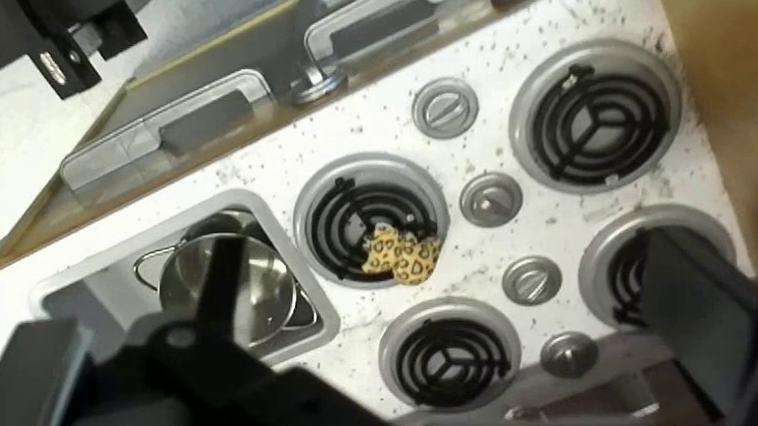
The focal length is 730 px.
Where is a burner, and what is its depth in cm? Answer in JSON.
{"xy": [600, 99], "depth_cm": 57.1}
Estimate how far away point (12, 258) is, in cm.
68.1
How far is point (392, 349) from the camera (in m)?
0.69
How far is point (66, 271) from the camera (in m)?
0.67
